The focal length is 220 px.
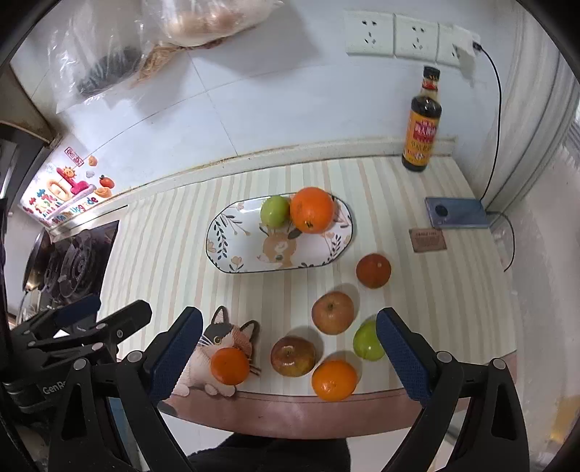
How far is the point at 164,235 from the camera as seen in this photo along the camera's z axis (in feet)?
1.62

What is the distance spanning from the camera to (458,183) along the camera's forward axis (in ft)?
1.31

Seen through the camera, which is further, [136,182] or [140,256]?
[136,182]

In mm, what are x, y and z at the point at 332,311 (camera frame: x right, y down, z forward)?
(59, 87, 290)

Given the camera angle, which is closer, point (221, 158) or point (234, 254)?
point (234, 254)

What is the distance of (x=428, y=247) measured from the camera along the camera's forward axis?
356mm

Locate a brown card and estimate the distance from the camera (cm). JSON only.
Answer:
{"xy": [428, 240], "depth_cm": 36.2}

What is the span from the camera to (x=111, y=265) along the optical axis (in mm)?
494

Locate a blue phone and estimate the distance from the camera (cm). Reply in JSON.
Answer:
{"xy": [457, 212], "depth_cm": 36.4}

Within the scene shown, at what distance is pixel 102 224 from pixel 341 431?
0.90 metres

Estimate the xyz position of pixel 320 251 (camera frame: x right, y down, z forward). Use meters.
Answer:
(0.055, 0.008, 0.386)

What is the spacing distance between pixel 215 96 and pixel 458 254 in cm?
55.2

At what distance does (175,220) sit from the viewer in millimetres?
506

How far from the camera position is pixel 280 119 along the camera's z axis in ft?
1.34

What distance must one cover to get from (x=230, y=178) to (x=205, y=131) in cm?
14.0

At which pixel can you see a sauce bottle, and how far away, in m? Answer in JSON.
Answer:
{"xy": [422, 123], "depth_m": 0.321}

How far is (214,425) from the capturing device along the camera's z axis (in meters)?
0.28

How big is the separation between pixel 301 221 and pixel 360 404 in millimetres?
306

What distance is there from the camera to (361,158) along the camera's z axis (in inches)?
18.73
